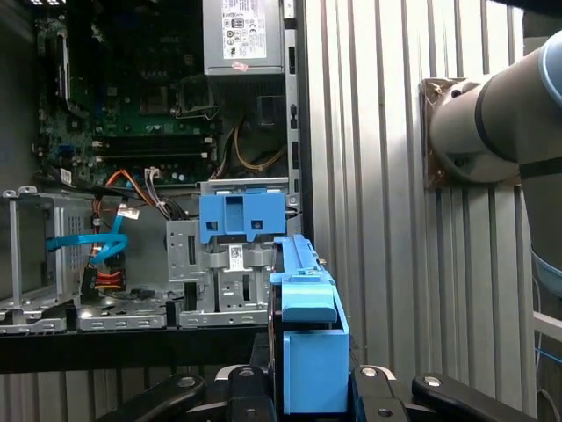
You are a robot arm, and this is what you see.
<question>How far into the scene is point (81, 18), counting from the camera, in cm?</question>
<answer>About 44.2 cm.</answer>
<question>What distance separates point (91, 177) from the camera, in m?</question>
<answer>Roughly 0.476 m.</answer>
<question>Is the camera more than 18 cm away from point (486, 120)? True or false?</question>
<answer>true</answer>
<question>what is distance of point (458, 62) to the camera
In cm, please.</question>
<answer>Maybe 51.4 cm.</answer>
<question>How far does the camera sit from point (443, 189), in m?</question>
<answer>Its depth is about 0.513 m.</answer>
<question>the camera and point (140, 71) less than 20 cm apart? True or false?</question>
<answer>false</answer>
